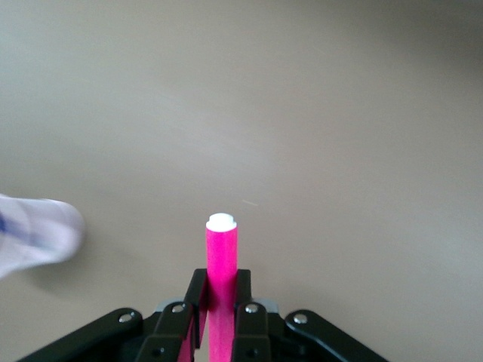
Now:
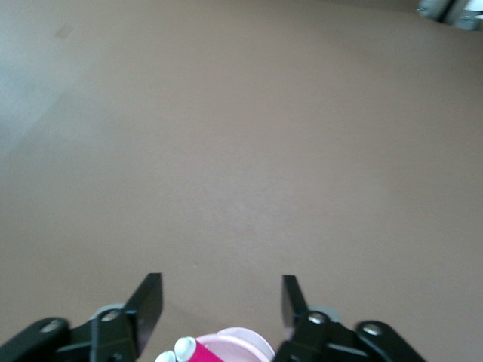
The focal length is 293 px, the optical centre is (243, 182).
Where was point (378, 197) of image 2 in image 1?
[158, 97]
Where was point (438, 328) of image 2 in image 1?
[188, 189]
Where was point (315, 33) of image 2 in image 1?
out of view
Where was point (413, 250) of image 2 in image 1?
[178, 136]
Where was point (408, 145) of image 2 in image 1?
[187, 49]
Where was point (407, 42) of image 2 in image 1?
out of view
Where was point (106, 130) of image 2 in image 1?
out of view
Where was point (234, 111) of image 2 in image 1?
[46, 30]
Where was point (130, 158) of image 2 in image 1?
out of view
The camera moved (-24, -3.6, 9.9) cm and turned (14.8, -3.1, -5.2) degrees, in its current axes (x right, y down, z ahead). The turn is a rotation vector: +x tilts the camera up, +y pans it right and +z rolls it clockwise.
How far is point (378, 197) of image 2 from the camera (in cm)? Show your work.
Same point in image 1: (158, 97)
Lens distortion: small
Without the rotation = (158, 97) rotated by (-14.8, 3.1, 5.2) degrees = (182, 169)
Disparity in x = 182 - 378 = -196 px
Pixels from centre = 182 - 243 = -61 px
Depth = (focal length × move right - pixels from centre × move ahead) / disparity = (293 × (-24) - (-61) × 9.9) / (-196) = (-7032 - (-603.9)) / (-196) = -6428.1 / (-196) = 32.8 cm
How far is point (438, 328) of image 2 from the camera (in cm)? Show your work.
Same point in image 1: (188, 189)
Lens distortion: small
Without the rotation = (188, 189) rotated by (-14.8, 3.1, 5.2) degrees = (199, 262)
Disparity in x = 199 - 438 = -239 px
Pixels from centre = 199 - 243 = -44 px
Depth = (focal length × move right - pixels from centre × move ahead) / disparity = (293 × (-24) - (-44) × 9.9) / (-239) = (-7032 - (-435.6)) / (-239) = -6596.4 / (-239) = 27.6 cm
